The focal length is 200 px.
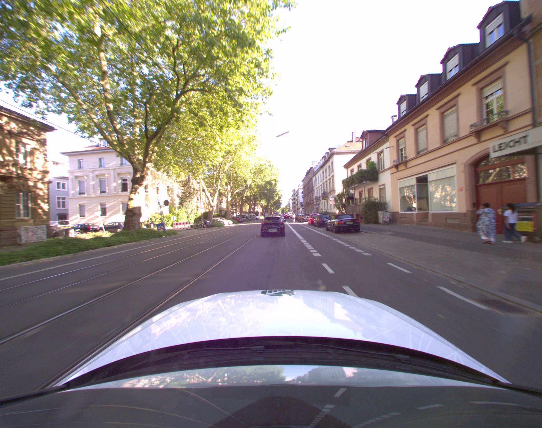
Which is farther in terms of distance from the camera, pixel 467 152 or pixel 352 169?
pixel 352 169

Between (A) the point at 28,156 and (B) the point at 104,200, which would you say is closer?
(A) the point at 28,156

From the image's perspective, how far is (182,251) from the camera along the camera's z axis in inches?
361

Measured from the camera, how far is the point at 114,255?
355 inches

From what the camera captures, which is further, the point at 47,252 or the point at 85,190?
the point at 85,190

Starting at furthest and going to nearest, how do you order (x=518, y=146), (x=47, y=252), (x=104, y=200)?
(x=104, y=200) > (x=47, y=252) > (x=518, y=146)

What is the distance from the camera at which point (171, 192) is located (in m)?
41.4

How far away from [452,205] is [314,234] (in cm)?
849

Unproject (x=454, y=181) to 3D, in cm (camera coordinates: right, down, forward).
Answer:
(1056, -181, 1189)

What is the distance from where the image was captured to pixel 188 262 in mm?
6751

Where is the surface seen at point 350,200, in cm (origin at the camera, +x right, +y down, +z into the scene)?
(1004, -167, 2707)

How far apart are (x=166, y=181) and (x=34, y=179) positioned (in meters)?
21.6

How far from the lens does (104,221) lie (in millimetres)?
31547

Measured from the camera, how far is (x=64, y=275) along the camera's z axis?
19.4 ft

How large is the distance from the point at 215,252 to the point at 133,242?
363 inches

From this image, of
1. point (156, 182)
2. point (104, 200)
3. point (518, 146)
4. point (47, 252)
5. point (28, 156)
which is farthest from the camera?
point (156, 182)

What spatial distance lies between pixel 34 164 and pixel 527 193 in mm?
33189

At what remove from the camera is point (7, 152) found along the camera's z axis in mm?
16270

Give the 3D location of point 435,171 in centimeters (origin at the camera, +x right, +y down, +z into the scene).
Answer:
(1051, -270, 1326)

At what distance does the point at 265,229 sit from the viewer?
13.4 metres

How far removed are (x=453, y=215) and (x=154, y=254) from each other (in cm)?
1623

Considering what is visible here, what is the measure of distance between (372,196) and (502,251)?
17.4 metres

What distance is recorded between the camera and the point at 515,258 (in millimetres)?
5387
